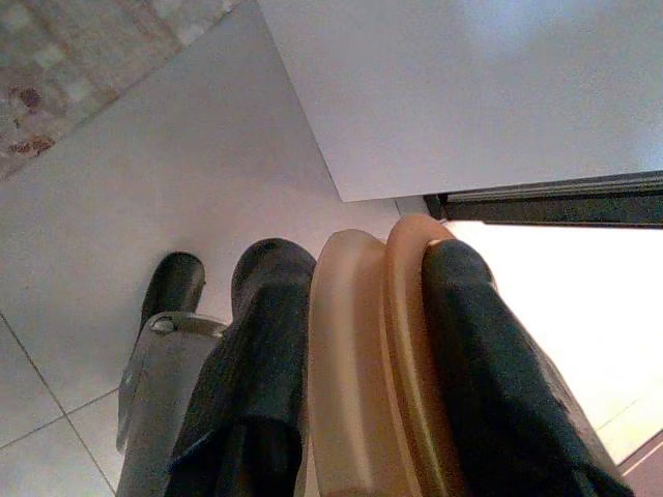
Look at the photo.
viewer distance to the spot at pixel column 292, row 39 (m): 0.537
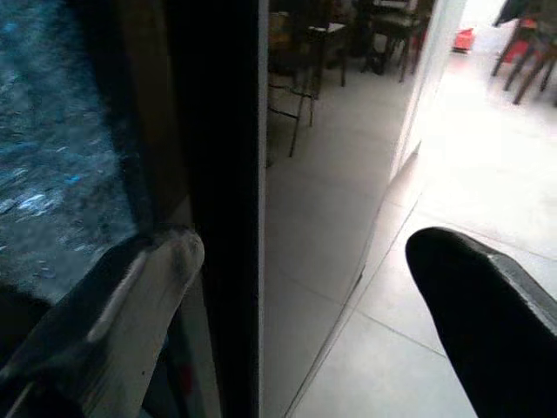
viewer distance to the spot at pixel column 157, row 310 (m): 0.080
